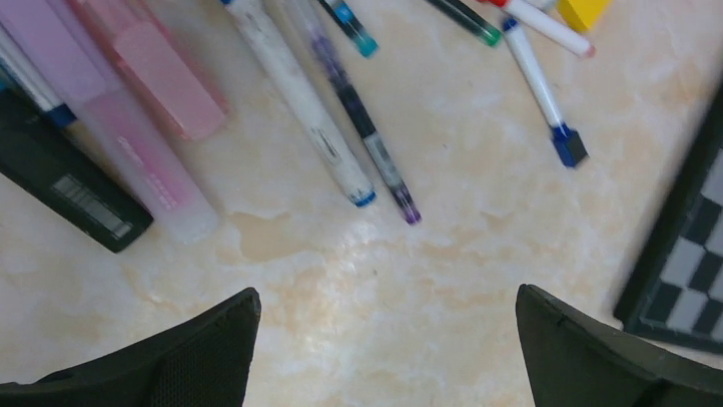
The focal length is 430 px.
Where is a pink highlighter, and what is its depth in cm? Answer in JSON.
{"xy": [39, 21], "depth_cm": 15.9}
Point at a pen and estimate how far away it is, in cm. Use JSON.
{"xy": [370, 133], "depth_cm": 22.9}
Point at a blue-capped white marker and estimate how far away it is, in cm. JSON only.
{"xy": [570, 148], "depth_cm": 27.8}
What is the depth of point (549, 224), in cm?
30.6
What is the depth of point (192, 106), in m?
0.19
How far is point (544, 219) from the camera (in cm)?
30.2
